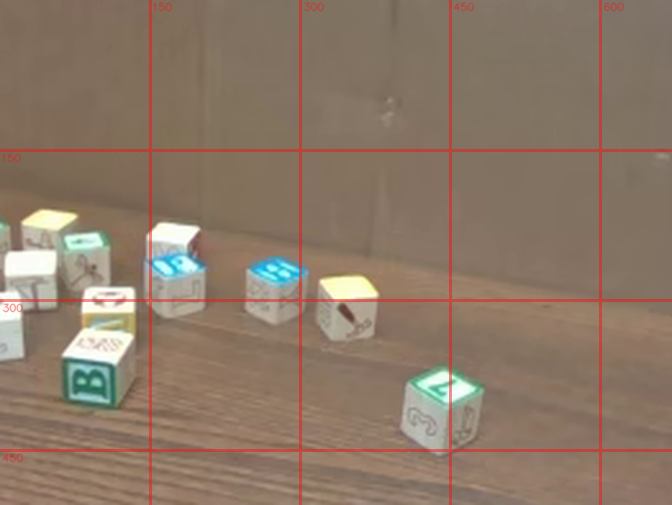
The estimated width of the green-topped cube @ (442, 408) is 1.6 inches.
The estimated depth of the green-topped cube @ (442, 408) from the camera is 16.4 inches.
